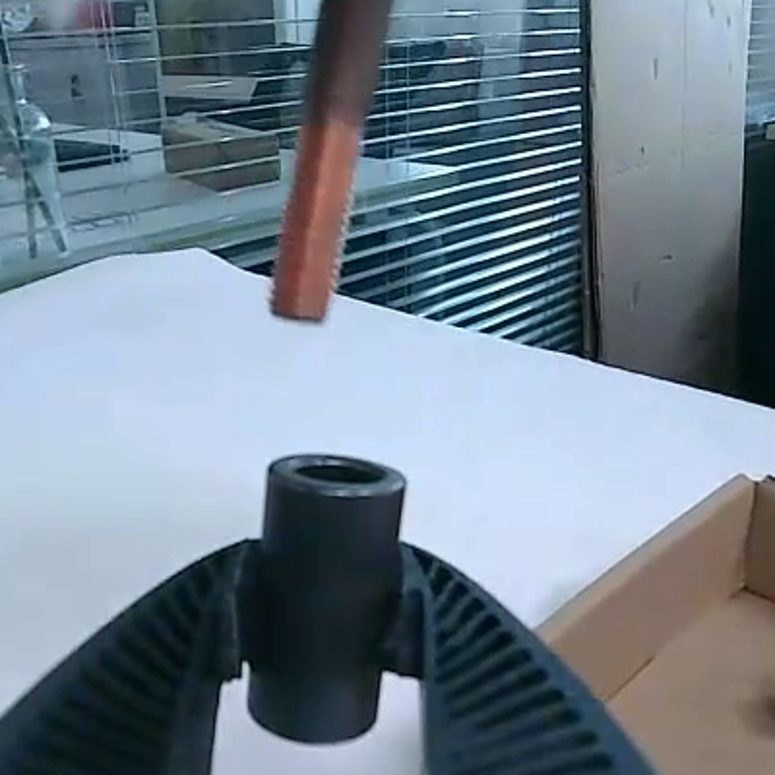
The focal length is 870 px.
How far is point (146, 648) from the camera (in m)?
0.106
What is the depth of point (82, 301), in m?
0.589
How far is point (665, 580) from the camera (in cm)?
26.2
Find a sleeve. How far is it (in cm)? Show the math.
Position in the image: (322, 599)
Opposite edges: (315, 456), (333, 742)
Size in pixels = √((333 − 315)² + (742 − 456)²) = 287 px
Actual size ≈ 4.1 cm
Distance = focal length × actual size / size in pixels = 870 × 4.1 / 287 = 12.4 cm
